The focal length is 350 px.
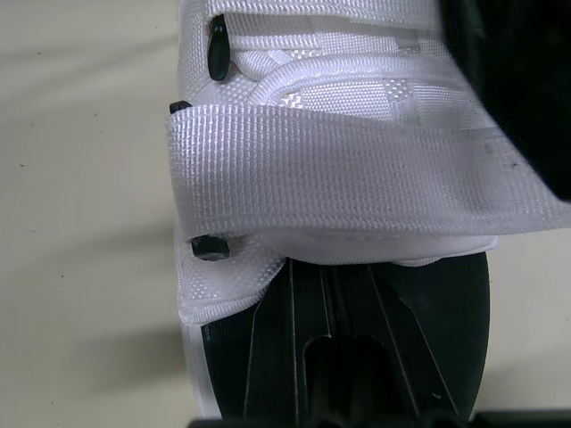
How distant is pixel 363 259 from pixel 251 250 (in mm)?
24

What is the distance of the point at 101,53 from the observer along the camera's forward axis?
4.98 inches

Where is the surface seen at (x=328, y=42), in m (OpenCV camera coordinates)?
(0.010, -0.040, 0.078)

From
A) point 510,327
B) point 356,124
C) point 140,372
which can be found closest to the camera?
point 356,124

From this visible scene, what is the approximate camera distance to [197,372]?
3.54 inches

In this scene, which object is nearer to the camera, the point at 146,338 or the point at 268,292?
the point at 268,292

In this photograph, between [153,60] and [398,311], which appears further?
[153,60]

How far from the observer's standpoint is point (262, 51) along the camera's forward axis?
0.08 meters

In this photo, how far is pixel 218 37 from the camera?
7.7cm

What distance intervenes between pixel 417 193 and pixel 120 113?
0.338 ft

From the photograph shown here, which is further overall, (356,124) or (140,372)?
(140,372)

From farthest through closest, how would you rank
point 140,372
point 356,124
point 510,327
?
1. point 510,327
2. point 140,372
3. point 356,124

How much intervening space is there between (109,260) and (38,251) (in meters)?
0.02

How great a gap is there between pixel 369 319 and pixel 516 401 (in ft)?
0.26

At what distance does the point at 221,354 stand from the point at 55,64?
0.12m

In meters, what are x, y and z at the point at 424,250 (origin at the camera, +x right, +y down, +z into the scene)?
(0.030, 0.007, 0.073)

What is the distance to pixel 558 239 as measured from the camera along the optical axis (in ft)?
0.42

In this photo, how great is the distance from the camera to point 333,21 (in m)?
0.08

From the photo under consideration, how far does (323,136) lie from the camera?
0.06 m

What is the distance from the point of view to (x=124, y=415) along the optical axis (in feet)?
0.28

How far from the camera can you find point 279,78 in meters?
0.08

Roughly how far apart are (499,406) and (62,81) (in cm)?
17.6

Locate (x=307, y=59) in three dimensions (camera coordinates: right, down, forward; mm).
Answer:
(5, -35, 77)
